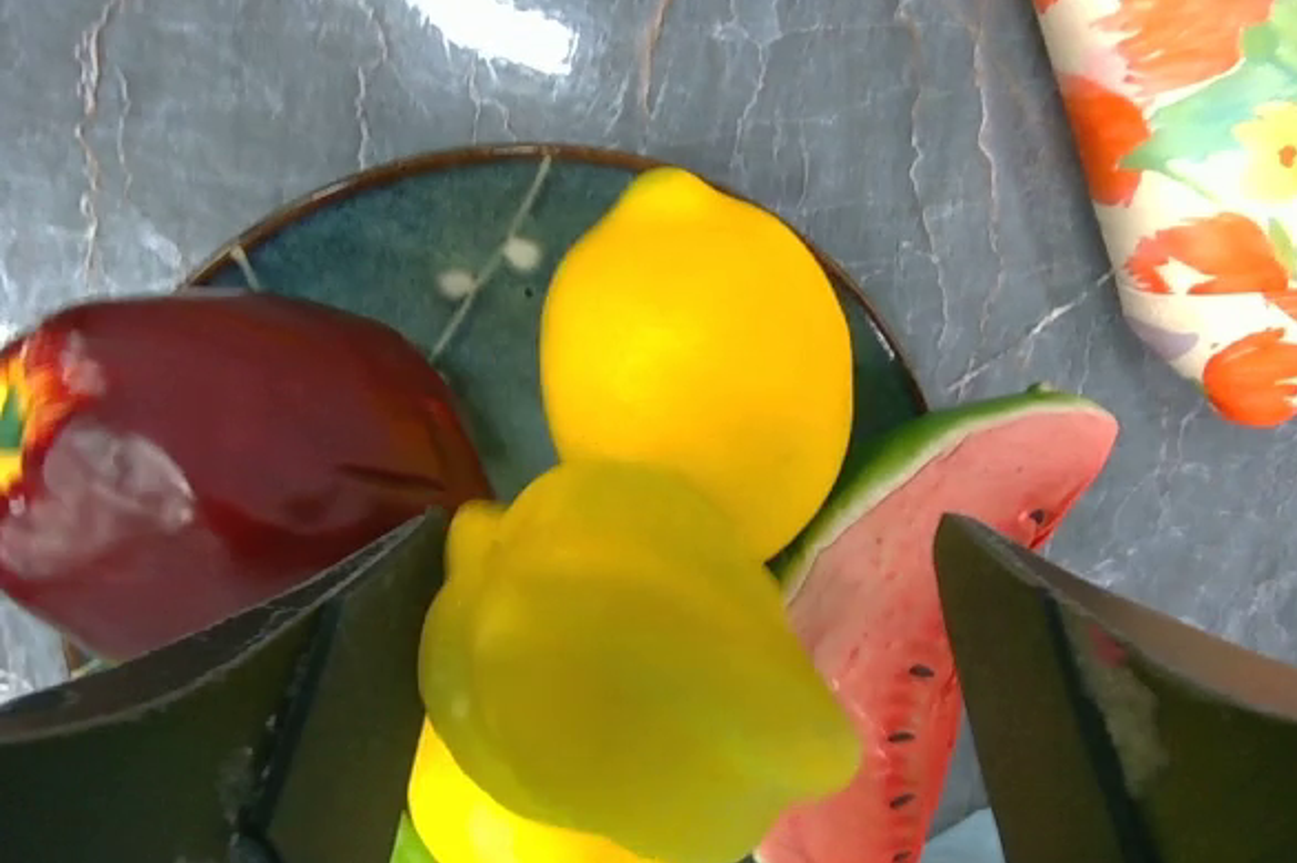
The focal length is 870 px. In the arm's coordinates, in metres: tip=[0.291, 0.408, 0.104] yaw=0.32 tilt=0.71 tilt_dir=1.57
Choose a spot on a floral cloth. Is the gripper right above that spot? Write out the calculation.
Floral cloth: at (1227, 27)
Going straight down, the gripper lands at: (693, 543)
Offset right in the image ≈ 0.149 m
Offset up in the image ≈ 0.102 m
Image right, in the arm's axes = (cos(yaw), sin(yaw)) = (cos(0.32), sin(0.32)) = (0.949, 0.315)
Image up, in the arm's axes = (-sin(yaw), cos(yaw)) = (-0.315, 0.949)
Move = offset right × image right + offset up × image up = 0.149 × (0.949, 0.315) + 0.102 × (-0.315, 0.949) = (0.109, 0.144) m
New position = tip + move = (0.291, 0.408) + (0.109, 0.144) = (0.400, 0.552) m
Distance to move = √(0.109² + 0.144²) = 0.181 m
Lined up (within 0.02 m)? 0.181 ≥ 0.02, so no
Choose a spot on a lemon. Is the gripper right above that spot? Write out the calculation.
Lemon: at (696, 341)
Going straight down, the gripper lands at: (693, 543)
Offset right in the image ≈ 0.004 m
Offset up in the image ≈ 0.034 m
Image right, in the arm's axes = (cos(yaw), sin(yaw)) = (cos(0.32), sin(0.32)) = (0.949, 0.315)
Image up, in the arm's axes = (-sin(yaw), cos(yaw)) = (-0.315, 0.949)
Move = offset right × image right + offset up × image up = 0.004 × (0.949, 0.315) + 0.034 × (-0.315, 0.949) = (-0.007, 0.034) m
New position = tip + move = (0.291, 0.408) + (-0.007, 0.034) = (0.284, 0.442) m
Distance to move = √((-0.007)² + 0.034²) = 0.035 m
Lined up (within 0.02 m)? 0.035 ≥ 0.02, so no
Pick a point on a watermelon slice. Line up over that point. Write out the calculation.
Watermelon slice: at (1005, 463)
Going straight down, the gripper lands at: (693, 543)
Offset right in the image ≈ 0.083 m
Offset up in the image ≈ 0.001 m
Image right, in the arm's axes = (cos(yaw), sin(yaw)) = (cos(0.32), sin(0.32)) = (0.949, 0.315)
Image up, in the arm's axes = (-sin(yaw), cos(yaw)) = (-0.315, 0.949)
Move = offset right × image right + offset up × image up = 0.083 × (0.949, 0.315) + 0.001 × (-0.315, 0.949) = (0.078, 0.027) m
New position = tip + move = (0.291, 0.408) + (0.078, 0.027) = (0.369, 0.435) m
Distance to move = √(0.078² + 0.027²) = 0.083 m
Lined up before moving (within 0.02 m)? 0.083 ≥ 0.02, so no
